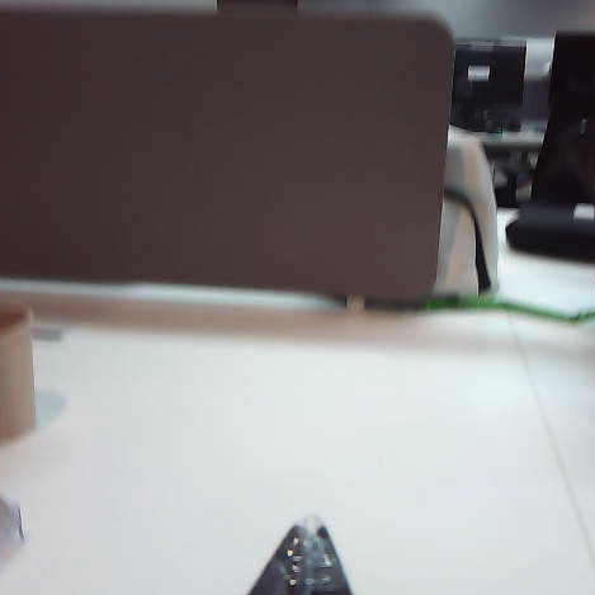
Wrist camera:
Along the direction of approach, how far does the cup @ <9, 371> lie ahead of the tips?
Approximately 0.286 m
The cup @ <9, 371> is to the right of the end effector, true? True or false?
False
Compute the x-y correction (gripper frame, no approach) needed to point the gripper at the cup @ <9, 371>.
Left 0.269 m / down 0.197 m
